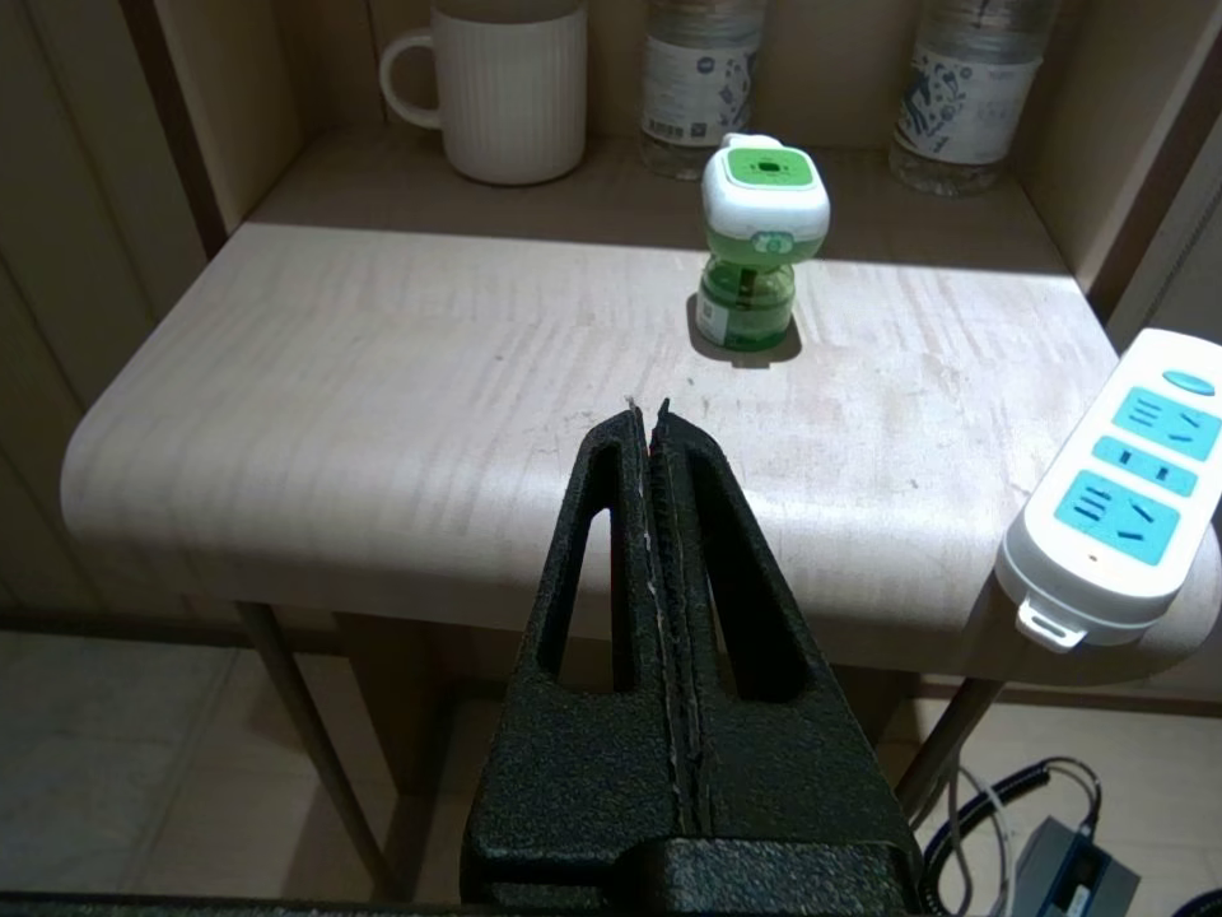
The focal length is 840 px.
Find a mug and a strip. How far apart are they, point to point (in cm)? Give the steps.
Mug: at (503, 82), depth: about 47.1 cm
Strip: at (1133, 484), depth: about 28.9 cm
Gap in the image plane: about 32.6 cm
Depth gap = 47.1 - 28.9 = 18.2 cm
Straight-line distance = sqrt(gap in the image plane^2 + depth gap^2) = sqrt(32.6^2 + 18.2^2) = 37.3 cm
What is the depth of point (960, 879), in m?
0.915
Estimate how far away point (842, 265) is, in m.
0.453
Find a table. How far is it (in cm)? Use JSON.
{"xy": [292, 420], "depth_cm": 36.1}
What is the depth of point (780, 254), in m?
0.349
